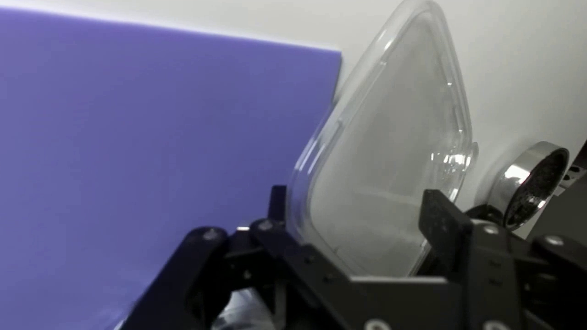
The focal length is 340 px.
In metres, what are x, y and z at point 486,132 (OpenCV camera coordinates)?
(0.163, -0.030, 0.287)

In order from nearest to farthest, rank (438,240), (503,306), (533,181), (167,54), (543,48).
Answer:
(503,306), (167,54), (438,240), (543,48), (533,181)

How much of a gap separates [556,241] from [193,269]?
0.118 metres

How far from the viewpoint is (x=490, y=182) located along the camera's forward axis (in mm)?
313

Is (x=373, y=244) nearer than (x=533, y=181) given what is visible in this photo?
Yes

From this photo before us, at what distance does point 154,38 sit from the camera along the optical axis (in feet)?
0.400

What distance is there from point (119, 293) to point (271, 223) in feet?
0.313

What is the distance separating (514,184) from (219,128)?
10.76 inches

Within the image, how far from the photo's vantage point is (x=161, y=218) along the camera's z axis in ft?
0.514

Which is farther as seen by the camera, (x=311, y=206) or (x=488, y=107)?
(x=488, y=107)

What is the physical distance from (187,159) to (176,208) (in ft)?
0.084

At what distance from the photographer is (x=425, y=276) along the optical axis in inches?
12.86

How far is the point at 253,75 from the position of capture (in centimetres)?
14.9

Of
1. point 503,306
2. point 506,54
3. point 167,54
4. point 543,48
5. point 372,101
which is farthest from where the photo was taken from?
point 543,48

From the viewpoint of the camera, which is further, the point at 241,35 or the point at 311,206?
the point at 311,206

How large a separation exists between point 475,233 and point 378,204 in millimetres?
131

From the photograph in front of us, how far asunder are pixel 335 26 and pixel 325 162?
0.244ft

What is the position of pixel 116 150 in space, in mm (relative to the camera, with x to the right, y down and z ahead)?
(-70, -7, 132)

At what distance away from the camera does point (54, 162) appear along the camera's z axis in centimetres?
12.3

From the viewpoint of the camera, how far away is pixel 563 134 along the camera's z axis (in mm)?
384

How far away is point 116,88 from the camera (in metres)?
0.123

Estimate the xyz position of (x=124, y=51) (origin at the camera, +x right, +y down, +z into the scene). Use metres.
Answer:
(-0.060, -0.041, 0.119)

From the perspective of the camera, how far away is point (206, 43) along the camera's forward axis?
0.434 ft
